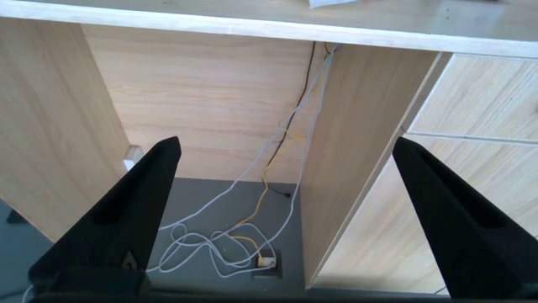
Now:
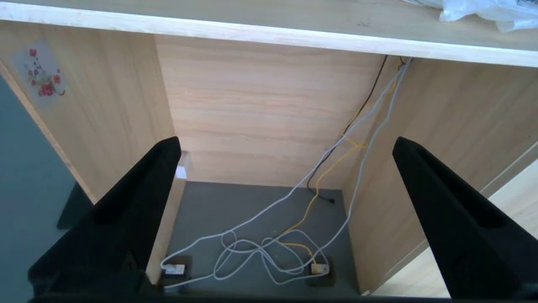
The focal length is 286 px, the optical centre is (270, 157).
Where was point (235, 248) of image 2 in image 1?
[184, 241]
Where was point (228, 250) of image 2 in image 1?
[176, 243]
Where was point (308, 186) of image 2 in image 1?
[262, 180]
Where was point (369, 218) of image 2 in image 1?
[312, 211]
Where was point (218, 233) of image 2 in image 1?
[165, 226]
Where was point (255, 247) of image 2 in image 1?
[204, 240]
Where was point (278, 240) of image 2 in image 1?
[228, 233]
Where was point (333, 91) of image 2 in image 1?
[268, 83]
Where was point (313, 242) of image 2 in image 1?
[262, 236]
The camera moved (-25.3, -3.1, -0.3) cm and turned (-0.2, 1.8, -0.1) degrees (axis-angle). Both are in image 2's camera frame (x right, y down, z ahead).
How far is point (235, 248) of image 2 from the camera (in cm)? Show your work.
Match in image 1: (184, 241)
Lens distortion: small
Corrected for the turn = (184, 241) rotated by (0.2, -1.8, 0.1) degrees = (174, 241)
Disparity in x = 174 − 235 = -61 px
Pixels from centre = 174 − 270 = -96 px
Depth = (focal length × move right − pixels from centre × move ahead) ÷ disparity = (286 × (-25.3) − (-96) × (-0.3)) ÷ (-61) = (-7235.8 − 28.8) ÷ (-61) = -7264.6 ÷ (-61) = 119.1 cm
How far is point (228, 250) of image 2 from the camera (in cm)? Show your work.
Match in image 1: (176, 243)
Lens distortion: small
Corrected for the turn = (176, 243) rotated by (0.2, -1.8, 0.1) degrees = (166, 243)
Disparity in x = 166 − 228 = -62 px
Pixels from centre = 166 − 270 = -104 px
Depth = (focal length × move right − pixels from centre × move ahead) ÷ disparity = (286 × (-25.3) − (-104) × (-0.3)) ÷ (-62) = (-7235.8 − 31.2) ÷ (-62) = -7267 ÷ (-62) = 117.2 cm
